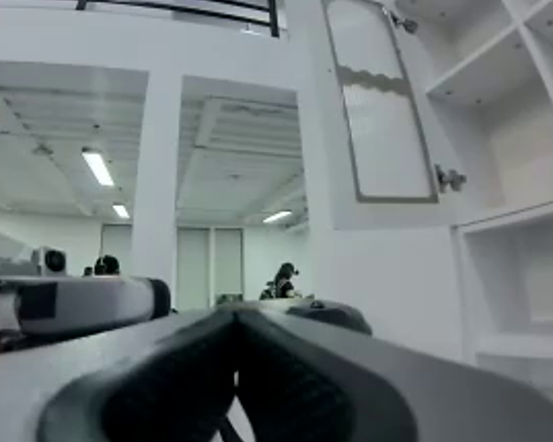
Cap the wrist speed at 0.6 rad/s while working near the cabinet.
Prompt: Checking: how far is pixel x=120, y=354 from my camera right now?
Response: 0.07 m

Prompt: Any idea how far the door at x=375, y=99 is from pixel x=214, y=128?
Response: 2.37 m

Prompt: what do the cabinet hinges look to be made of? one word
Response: Metal

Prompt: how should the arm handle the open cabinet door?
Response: Push it gently near its free edge and let it swing, without pressing on the center panel.

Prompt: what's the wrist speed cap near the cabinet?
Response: 0.6 rad/s

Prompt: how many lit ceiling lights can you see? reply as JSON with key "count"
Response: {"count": 3}

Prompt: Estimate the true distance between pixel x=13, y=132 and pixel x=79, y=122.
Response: 0.78 m

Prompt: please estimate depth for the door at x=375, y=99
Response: 0.63 m

